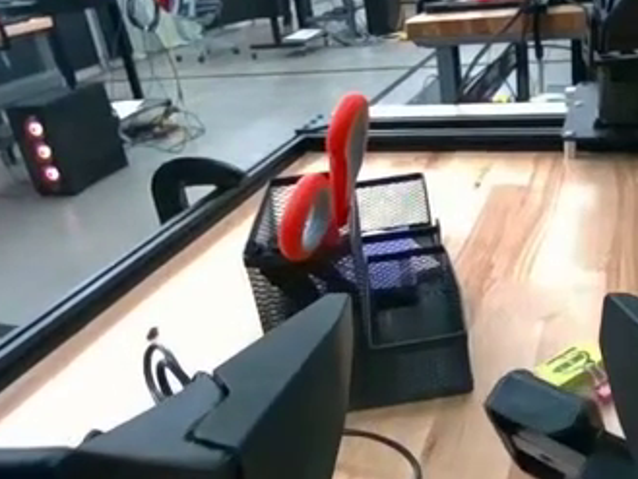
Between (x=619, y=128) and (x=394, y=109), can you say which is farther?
(x=394, y=109)

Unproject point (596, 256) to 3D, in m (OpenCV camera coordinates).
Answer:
(0.201, 0.013, 0.430)

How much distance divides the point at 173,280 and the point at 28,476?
49.6 centimetres

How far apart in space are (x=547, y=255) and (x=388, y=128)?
0.335 meters

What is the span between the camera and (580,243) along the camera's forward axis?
0.452 m

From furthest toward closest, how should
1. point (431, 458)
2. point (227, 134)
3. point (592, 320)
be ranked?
1. point (227, 134)
2. point (592, 320)
3. point (431, 458)

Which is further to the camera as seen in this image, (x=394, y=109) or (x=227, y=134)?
(x=227, y=134)

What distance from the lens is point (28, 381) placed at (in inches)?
17.23

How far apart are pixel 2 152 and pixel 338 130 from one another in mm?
4083

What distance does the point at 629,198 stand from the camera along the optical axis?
1.631 feet

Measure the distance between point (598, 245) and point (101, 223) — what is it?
279.7 centimetres

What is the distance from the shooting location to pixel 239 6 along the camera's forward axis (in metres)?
5.575

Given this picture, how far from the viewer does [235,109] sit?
4.136 metres

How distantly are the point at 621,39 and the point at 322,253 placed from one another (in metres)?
0.425

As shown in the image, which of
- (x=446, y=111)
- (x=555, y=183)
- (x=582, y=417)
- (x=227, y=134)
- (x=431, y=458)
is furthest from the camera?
(x=227, y=134)

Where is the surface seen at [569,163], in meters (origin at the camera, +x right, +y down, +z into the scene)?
(0.247, -0.075, 0.589)

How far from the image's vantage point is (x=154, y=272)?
0.544 meters

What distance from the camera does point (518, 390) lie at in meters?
0.222

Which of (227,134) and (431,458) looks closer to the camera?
(431,458)

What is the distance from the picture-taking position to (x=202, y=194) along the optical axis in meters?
0.667

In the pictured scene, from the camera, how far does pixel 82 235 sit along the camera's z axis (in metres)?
2.917

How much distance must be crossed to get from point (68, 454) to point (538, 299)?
0.394 m

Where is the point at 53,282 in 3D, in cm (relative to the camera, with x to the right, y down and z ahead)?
(-97.5, 15.6, 255.6)
